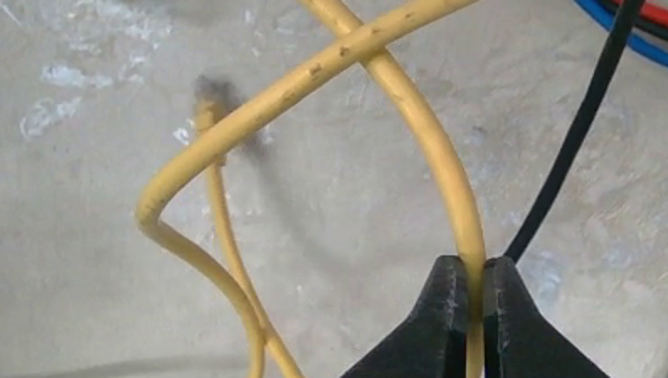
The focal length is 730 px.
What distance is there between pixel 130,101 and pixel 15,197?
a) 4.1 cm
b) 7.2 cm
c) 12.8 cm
b
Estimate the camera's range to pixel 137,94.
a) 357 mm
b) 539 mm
a
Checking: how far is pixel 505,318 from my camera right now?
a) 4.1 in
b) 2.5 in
a
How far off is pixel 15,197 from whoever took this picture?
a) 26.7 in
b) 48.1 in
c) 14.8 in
c
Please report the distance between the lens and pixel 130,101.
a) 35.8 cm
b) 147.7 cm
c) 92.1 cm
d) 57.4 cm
a
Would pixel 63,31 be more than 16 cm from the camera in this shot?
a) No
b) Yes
b
